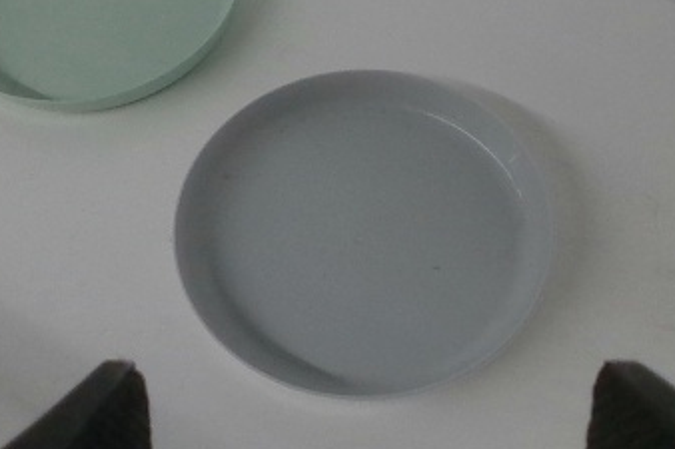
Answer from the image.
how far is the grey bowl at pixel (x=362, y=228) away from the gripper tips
About 333 mm straight-line.
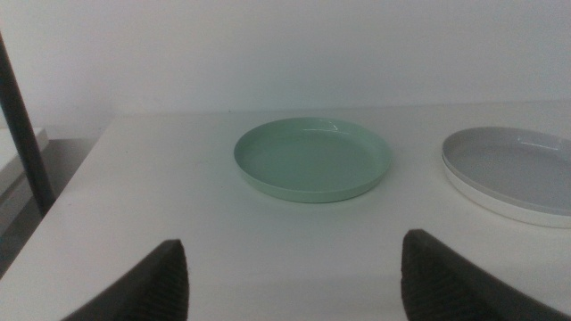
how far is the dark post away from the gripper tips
About 401 mm straight-line.
